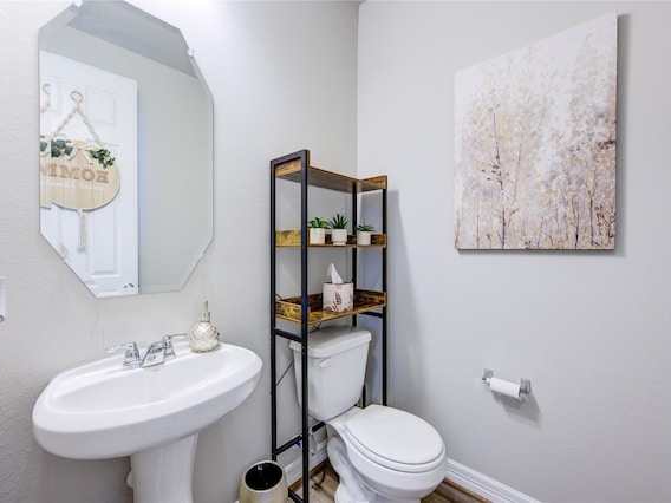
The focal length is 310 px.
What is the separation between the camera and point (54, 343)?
0.86 m

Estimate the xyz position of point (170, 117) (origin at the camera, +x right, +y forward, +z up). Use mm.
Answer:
(-612, 1122, 495)

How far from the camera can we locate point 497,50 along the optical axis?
4.68 ft

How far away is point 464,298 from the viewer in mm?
1530

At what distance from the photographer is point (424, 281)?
5.43ft

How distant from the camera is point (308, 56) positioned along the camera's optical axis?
1.61 meters

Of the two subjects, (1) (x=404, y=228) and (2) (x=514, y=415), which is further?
(1) (x=404, y=228)

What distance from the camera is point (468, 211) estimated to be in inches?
58.5

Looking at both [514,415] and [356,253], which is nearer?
[514,415]

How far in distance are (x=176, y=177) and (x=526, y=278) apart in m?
1.48

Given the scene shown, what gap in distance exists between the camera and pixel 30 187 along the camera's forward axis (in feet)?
2.70

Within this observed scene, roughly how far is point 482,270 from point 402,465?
881 mm

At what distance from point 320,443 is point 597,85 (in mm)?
2024

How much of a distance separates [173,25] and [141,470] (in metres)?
1.48

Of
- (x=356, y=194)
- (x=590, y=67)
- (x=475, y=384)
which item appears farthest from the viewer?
(x=356, y=194)

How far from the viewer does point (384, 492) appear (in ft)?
3.88

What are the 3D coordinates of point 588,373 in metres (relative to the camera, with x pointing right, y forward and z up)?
(0.97, 1.25, -0.47)

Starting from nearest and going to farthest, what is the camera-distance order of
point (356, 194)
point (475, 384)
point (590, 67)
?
point (590, 67)
point (475, 384)
point (356, 194)

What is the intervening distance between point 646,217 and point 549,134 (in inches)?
17.4

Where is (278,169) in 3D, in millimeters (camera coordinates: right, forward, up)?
(-262, 1390, 370)

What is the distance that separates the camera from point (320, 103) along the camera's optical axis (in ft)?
5.52

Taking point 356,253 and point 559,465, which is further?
point 356,253

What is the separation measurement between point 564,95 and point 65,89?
67.8 inches
